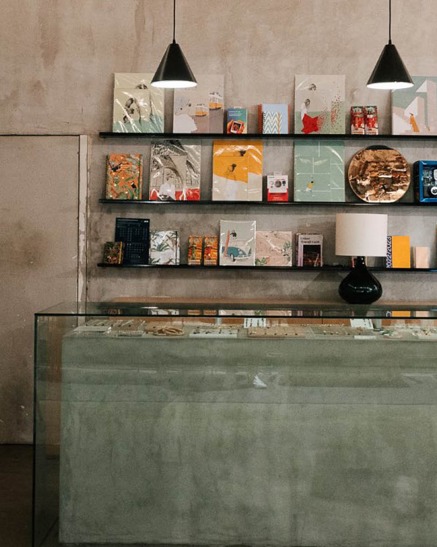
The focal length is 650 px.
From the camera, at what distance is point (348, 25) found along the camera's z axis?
16.1 ft

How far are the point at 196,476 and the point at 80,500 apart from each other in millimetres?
554

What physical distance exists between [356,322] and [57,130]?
3064 millimetres

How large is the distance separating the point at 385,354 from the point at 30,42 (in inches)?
145

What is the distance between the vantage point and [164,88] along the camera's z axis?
16.2 feet

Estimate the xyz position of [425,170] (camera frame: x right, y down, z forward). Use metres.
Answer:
(1.56, -0.77, 4.84)

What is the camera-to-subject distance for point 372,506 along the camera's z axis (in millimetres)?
3017

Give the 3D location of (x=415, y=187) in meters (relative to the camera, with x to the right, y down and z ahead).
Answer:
(1.50, -0.65, 4.92)

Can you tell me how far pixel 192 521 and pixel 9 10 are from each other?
4.03 meters

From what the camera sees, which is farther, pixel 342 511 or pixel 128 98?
pixel 128 98

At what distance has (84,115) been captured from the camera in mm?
5031

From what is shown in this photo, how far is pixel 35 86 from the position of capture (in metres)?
5.04

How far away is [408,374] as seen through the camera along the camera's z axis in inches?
119

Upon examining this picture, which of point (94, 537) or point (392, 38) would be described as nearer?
point (94, 537)

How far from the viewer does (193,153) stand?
498 cm

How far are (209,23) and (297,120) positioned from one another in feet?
3.26

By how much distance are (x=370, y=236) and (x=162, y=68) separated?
5.95ft

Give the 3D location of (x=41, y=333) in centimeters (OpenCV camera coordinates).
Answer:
(-82, 28, 303)

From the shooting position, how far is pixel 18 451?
4.88 metres

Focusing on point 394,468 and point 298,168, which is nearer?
point 394,468

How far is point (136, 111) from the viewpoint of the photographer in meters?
4.97
